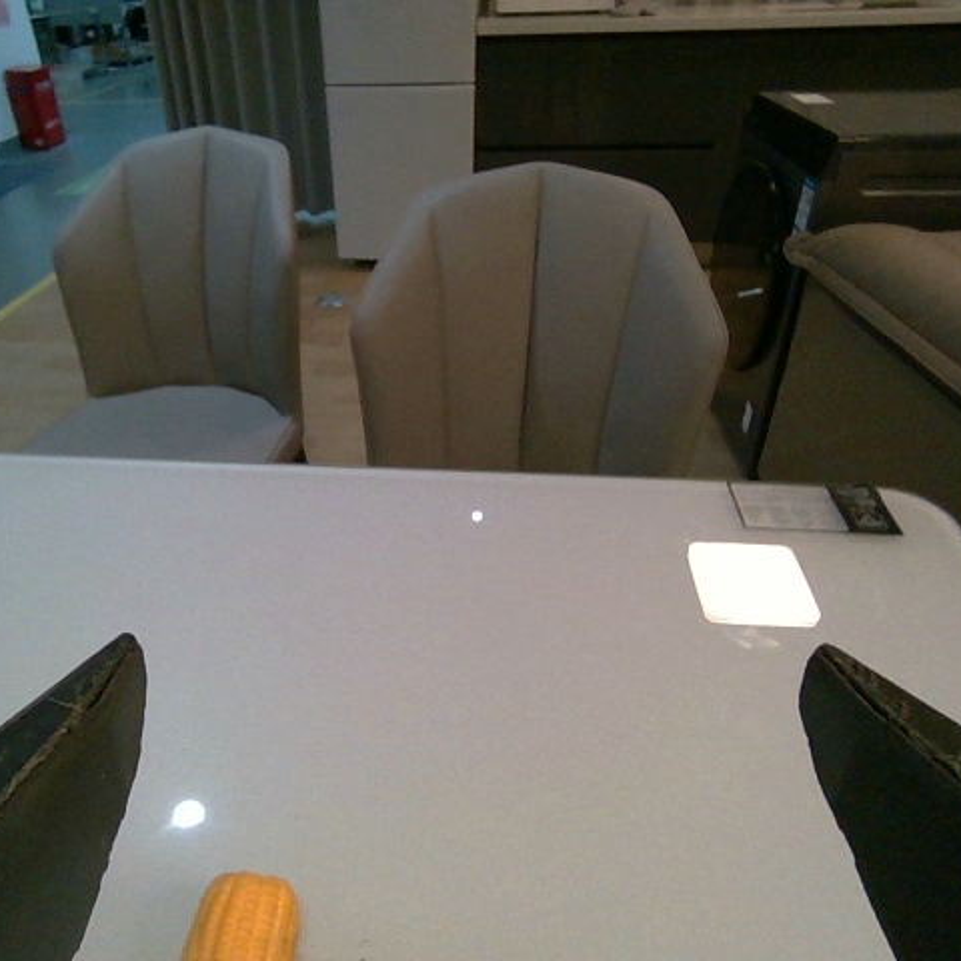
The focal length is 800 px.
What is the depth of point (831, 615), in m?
0.628
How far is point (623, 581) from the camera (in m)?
0.664
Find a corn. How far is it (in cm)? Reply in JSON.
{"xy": [249, 911], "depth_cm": 37.7}
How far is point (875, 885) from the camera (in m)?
0.086
